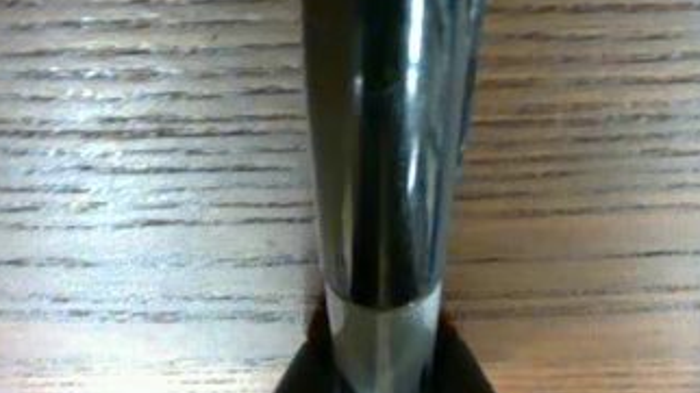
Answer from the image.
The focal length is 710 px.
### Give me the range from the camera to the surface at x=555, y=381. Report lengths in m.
Maybe 0.102 m.

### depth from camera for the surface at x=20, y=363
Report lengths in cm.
Roughly 10.6 cm from the viewpoint.

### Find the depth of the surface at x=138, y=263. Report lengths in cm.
Close to 8.7 cm.

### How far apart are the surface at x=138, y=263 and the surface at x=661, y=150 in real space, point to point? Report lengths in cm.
The distance is about 6.1 cm.

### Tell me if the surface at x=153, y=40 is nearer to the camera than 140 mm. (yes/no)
Yes.

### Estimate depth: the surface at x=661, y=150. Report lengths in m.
It's 0.069 m away.

